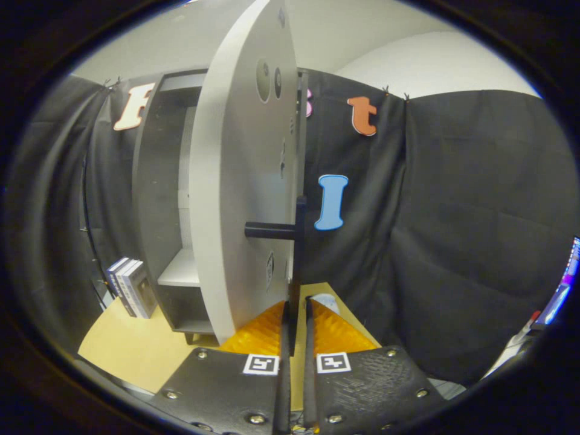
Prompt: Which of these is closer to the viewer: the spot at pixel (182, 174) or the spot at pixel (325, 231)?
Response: spot at pixel (182, 174)

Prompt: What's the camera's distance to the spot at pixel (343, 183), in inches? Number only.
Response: 39.7

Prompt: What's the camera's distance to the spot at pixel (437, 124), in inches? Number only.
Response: 27.3

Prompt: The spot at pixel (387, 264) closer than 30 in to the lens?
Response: No.

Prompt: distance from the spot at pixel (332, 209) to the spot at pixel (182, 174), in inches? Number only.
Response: 29.8

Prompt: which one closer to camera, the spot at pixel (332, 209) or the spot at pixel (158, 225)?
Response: spot at pixel (158, 225)

